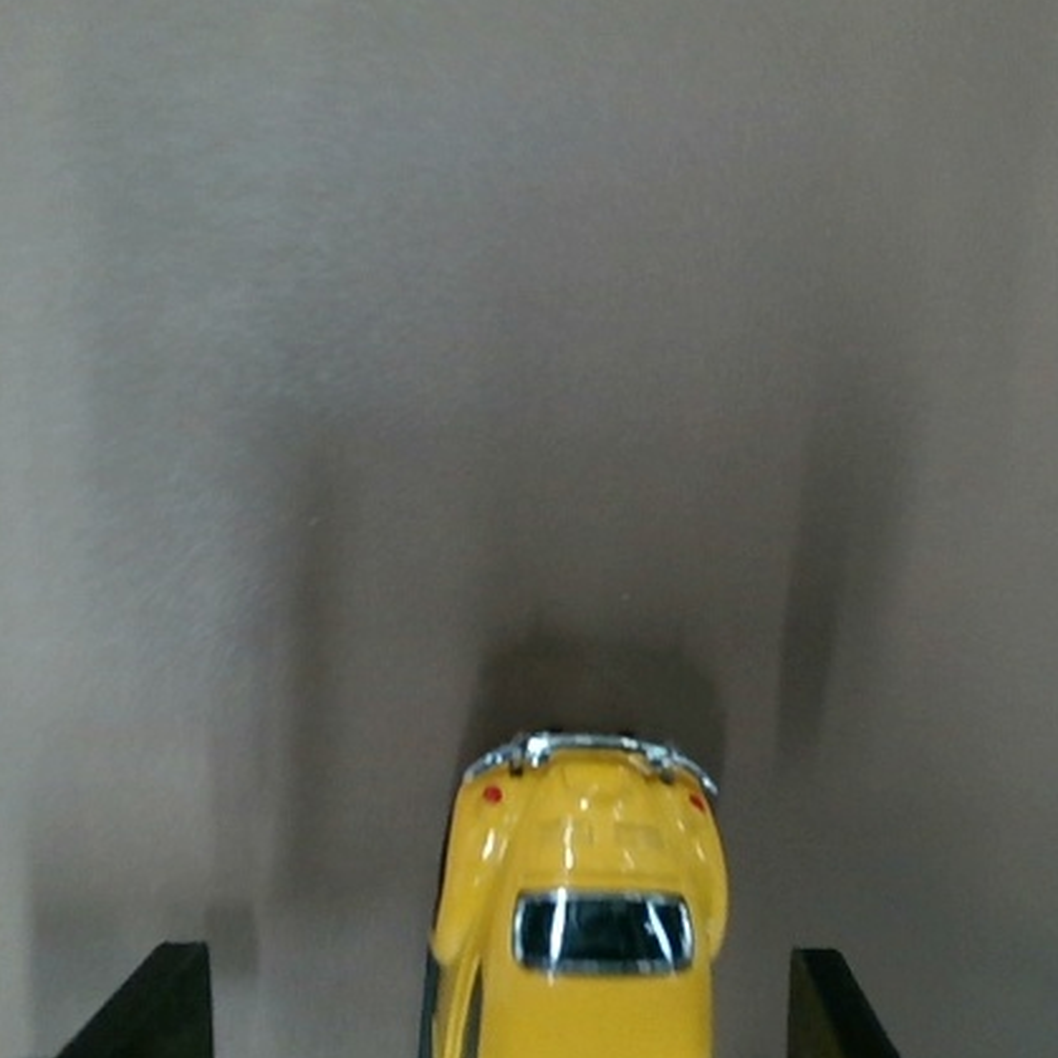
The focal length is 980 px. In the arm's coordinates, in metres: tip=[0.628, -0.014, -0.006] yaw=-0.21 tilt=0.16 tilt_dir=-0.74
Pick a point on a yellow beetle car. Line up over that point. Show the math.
Yellow beetle car: pixel (584, 991)
Going straight down, the gripper lands at: (504, 966)
Error right in the picture ≈ 0.008 m
Error up in the picture ≈ 0.018 m (as if seen from straight overhead; perspective puts the point's pixel below the landing spot)
Picture right, in the arm's axes = (cos(yaw), sin(yaw)) = (cos(-0.21), sin(-0.21)) = (0.978, -0.208)
Picture up, in the arm's axes = (-sin(yaw), cos(yaw)) = (0.208, 0.978)
Move = error right * picture right + error up * picture up = 0.008 * (0.978, -0.208) + 0.018 * (0.208, 0.978) = (0.012, 0.016) m
New position = tip + move = (0.628, -0.014) + (0.012, 0.016) = (0.640, 0.002) m
Distance to move = sqrt(0.012^2 + 0.016^2) = 0.02000 m
Lined up to begin with (within 0.02 m)? 0.02000 >= 0.02, so no
